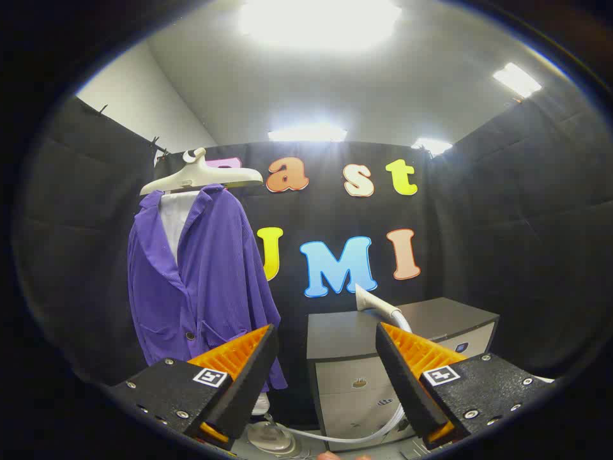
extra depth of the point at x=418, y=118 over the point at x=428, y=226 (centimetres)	127.3
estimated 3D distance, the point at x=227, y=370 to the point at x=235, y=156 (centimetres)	120.1
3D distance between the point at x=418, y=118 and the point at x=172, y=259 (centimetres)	331.3
